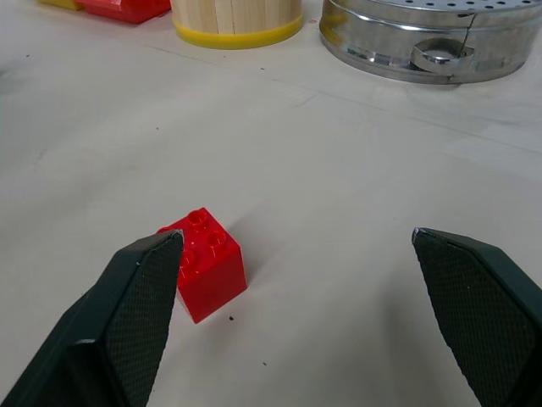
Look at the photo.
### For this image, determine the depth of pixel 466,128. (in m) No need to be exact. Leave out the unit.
0.24

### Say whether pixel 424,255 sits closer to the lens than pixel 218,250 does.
Yes.

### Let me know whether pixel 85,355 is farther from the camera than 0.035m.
Yes.

